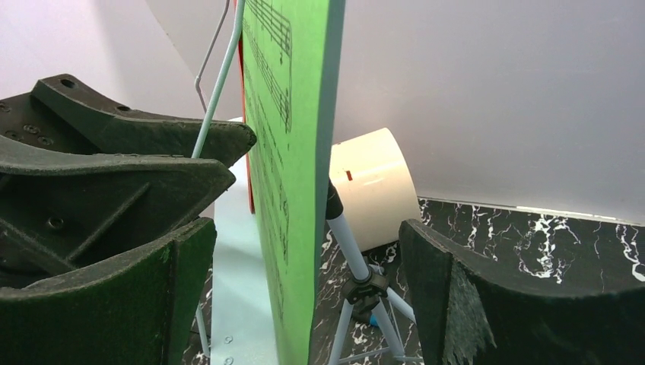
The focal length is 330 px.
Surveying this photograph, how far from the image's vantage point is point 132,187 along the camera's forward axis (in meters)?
0.144

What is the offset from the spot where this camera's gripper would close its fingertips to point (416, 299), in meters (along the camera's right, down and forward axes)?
(0.043, 0.025, -0.026)

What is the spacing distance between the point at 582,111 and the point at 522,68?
125 mm

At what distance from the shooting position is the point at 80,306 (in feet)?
0.222

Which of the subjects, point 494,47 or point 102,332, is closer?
point 102,332

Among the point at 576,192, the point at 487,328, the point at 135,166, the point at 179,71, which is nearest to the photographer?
the point at 487,328

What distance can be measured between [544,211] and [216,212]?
0.705 m

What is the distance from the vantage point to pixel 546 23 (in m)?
0.497

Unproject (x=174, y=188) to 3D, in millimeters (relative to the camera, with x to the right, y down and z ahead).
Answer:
(-65, 1, 144)

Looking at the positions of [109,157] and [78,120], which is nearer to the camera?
[109,157]

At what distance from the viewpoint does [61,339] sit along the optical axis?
63mm

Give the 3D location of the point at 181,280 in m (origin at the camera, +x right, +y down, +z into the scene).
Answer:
(-0.049, 0.033, 0.114)

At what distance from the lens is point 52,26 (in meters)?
0.672

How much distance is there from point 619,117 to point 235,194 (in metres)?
0.622

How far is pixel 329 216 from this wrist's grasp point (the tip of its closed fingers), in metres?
0.172

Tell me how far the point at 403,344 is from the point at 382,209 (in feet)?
0.823

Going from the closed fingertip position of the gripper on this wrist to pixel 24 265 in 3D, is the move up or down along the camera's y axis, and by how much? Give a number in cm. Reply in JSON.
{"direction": "down", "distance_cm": 2.3}

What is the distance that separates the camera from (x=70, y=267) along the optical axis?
0.466 ft

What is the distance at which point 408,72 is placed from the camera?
2.165 feet

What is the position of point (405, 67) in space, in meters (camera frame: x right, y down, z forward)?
(0.163, -0.236, 0.655)

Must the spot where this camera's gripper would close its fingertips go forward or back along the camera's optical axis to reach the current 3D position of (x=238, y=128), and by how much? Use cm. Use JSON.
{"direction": "forward", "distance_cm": 3.0}

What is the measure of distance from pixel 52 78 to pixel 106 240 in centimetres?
10.3

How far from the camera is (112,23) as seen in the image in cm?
76.4

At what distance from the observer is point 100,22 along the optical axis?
74.4cm

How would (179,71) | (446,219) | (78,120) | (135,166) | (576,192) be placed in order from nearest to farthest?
(135,166), (78,120), (576,192), (446,219), (179,71)

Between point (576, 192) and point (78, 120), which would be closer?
point (78, 120)

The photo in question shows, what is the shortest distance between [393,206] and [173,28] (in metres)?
0.731
